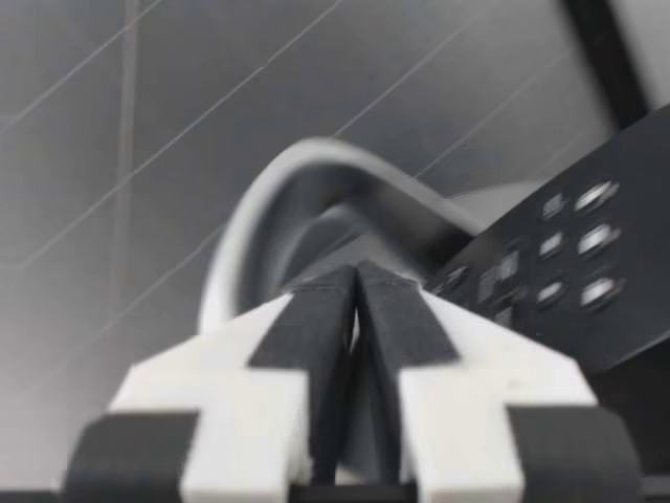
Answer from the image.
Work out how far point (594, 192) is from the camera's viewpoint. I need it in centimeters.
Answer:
The depth is 16.5 cm.
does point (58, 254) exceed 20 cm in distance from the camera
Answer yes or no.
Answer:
yes
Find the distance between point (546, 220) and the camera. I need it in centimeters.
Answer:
Point (546, 220) sits about 17.5 cm away.
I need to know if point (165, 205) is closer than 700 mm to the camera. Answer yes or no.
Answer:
yes
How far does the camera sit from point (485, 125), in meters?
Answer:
The camera is 0.345 m from point (485, 125).
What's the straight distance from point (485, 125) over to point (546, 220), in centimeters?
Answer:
Straight line: 18.1 cm.
